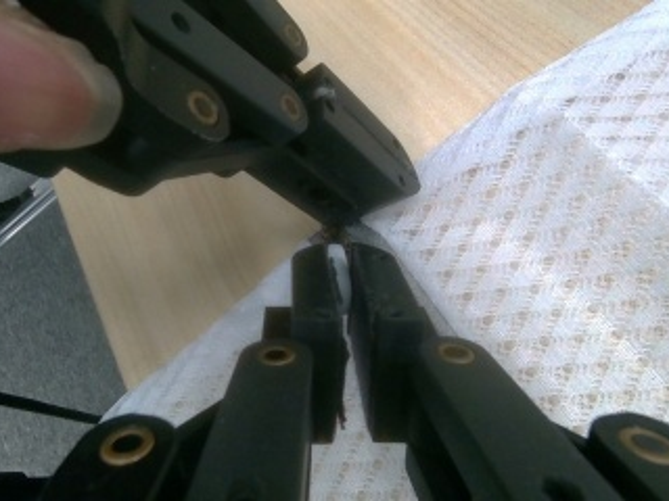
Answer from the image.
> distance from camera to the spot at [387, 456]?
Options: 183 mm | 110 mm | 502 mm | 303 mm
110 mm
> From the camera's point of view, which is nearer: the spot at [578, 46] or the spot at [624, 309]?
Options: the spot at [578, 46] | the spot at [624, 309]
the spot at [624, 309]
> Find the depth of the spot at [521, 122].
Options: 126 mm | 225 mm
126 mm
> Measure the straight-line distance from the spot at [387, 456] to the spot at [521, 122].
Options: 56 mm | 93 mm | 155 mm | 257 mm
93 mm
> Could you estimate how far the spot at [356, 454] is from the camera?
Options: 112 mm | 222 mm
112 mm
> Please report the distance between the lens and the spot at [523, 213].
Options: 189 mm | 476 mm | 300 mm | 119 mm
119 mm
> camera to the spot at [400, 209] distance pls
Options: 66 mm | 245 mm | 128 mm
128 mm
